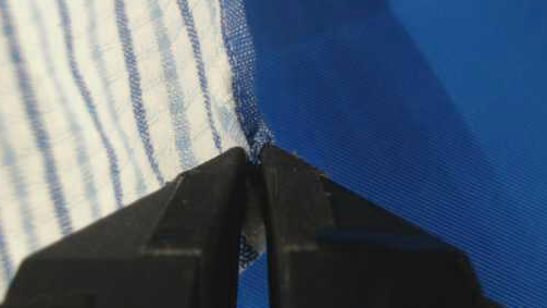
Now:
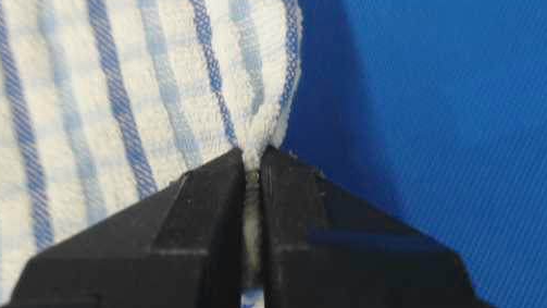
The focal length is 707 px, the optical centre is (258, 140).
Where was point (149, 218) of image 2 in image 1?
on the gripper
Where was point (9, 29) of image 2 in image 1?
out of view
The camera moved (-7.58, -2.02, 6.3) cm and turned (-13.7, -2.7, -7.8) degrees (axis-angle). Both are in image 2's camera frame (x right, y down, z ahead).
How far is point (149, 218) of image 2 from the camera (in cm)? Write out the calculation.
Match in image 1: it moves with the camera, so can't triangulate
Depth by eye ≈ 10.2 cm
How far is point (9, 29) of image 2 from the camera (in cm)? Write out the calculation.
Match in image 1: out of view, so can't triangulate
Depth by eye ≈ 18.4 cm
